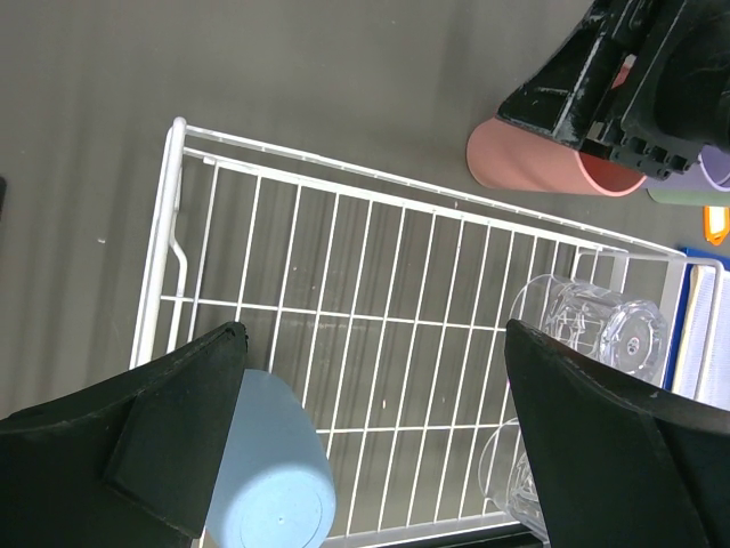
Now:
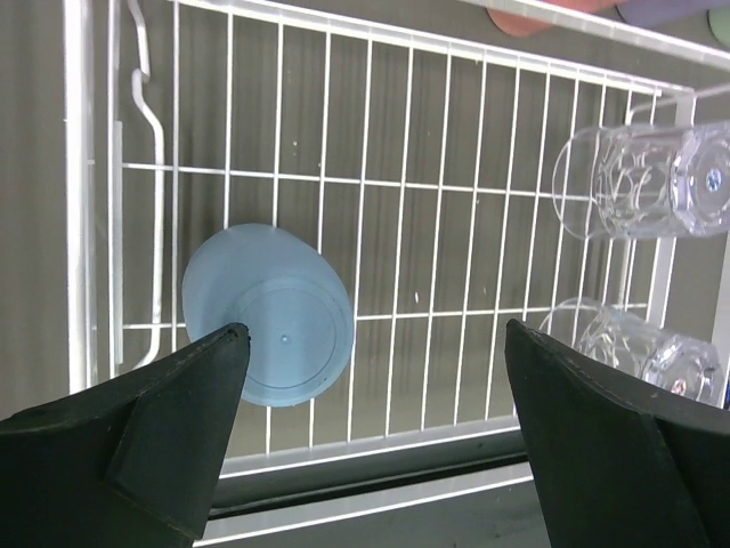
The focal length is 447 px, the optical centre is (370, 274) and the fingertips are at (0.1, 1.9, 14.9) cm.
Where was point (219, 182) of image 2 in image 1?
[231, 312]
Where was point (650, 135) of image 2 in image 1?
[589, 298]
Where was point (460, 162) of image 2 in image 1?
[434, 301]
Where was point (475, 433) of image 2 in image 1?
[425, 535]
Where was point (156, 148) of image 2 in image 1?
[179, 281]
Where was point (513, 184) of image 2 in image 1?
[477, 320]
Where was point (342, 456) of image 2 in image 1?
out of view
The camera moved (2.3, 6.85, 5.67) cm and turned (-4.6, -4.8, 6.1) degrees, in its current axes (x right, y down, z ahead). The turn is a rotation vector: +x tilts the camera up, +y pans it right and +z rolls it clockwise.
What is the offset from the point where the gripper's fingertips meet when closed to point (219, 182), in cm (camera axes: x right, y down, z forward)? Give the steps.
Match in image 1: (231, 312)
Lens distortion: small
Without the rotation = (231, 312) rotated by (4.6, 4.8, -6.1) degrees = (274, 288)
Disparity in y = 288 - 182 = 106 px
Pixels from centre = 288 - 274 = 14 px
Depth = (focal length · move down - pixels from centre · move ahead) / disparity = (447 · 6.85 - 14 · 5.67) / 106 = (3061.95 - 79.38) / 106 = 2982.57 / 106 = 28.1 cm
Right of the camera = (x - centre x) · depth / focal length = (219 - 370) · 28.1 / 447 = -9.5 cm
Down from the camera = (y - centre y) · depth / focal length = (182 - 274) · 28.1 / 447 = -5.8 cm
Offset = (right, down, depth) - fingertips = (-9.5, -5.8, 28.1) - (0.1, 1.9, 14.9) = (-9.6, -7.7, 13.2) cm
Between the fingers? no
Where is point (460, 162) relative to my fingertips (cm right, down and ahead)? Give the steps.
Match in image 1: (434, 301)
Lens distortion: small
Without the rotation = (434, 301) rotated by (4.6, 4.8, -6.1) degrees = (473, 256)
Disparity in y = 256 - 162 = 94 px
Pixels from centre = 256 - 274 = -18 px
Depth = (focal length · move down - pixels from centre · move ahead) / disparity = (447 · 6.85 - (-18) · 5.67) / 94 = (3061.95 - (-102.06)) / 94 = 3164.01 / 94 = 33.7 cm
Right of the camera = (x - centre x) · depth / focal length = (460 - 370) · 33.7 / 447 = 6.8 cm
Down from the camera = (y - centre y) · depth / focal length = (162 - 274) · 33.7 / 447 = -8.4 cm
Offset = (right, down, depth) - fingertips = (6.8, -8.4, 33.7) - (0.1, 1.9, 14.9) = (6.7, -10.3, 18.8) cm
Between the fingers? no
